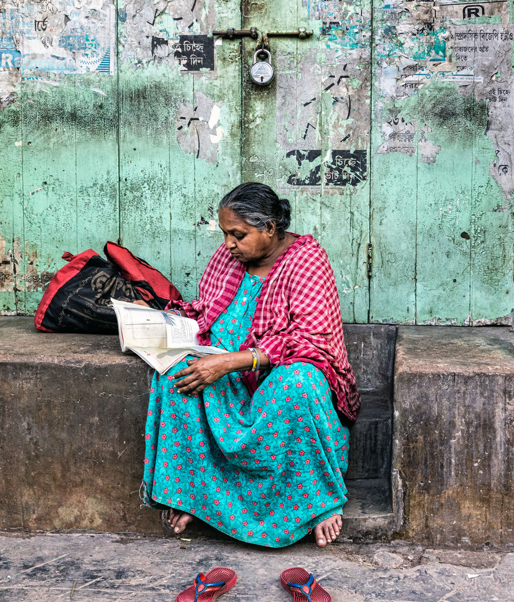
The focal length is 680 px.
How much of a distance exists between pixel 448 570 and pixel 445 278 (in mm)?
1371

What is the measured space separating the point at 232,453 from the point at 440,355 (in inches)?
35.2

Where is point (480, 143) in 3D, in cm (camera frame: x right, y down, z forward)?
(102, -72, 309)

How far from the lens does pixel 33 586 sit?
2.21 metres

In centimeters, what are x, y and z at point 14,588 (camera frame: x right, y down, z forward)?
(-78, 93, 220)

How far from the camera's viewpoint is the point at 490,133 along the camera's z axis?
10.1 feet

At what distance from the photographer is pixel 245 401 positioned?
2517mm

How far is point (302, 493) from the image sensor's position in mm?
2359

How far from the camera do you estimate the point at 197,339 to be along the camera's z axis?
268 cm

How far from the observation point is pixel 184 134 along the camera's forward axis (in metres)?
3.23

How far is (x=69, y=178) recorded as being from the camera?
3298 millimetres

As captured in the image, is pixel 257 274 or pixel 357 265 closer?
pixel 257 274

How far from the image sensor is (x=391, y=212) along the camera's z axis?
10.4 ft

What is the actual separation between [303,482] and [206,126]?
1740 millimetres

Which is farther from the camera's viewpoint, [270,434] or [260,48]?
[260,48]

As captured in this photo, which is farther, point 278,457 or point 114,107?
point 114,107

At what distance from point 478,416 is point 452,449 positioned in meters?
0.15

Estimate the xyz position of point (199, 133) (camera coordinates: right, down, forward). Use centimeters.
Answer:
(-27, -80, 322)

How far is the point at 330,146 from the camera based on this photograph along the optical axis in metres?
3.16

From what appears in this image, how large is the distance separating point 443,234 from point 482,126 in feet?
1.69

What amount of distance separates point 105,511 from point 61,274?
102 centimetres
